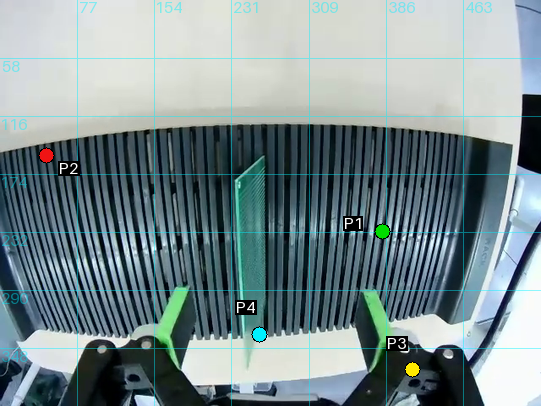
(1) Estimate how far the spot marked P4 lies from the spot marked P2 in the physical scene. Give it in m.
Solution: 0.233m.
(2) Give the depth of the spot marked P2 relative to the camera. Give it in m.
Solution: 0.186m.
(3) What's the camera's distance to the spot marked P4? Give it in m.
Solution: 0.253m.
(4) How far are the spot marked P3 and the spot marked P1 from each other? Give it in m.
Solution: 0.154m.
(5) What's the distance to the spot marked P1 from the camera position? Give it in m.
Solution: 0.233m.
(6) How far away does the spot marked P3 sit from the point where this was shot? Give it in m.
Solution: 0.090m.
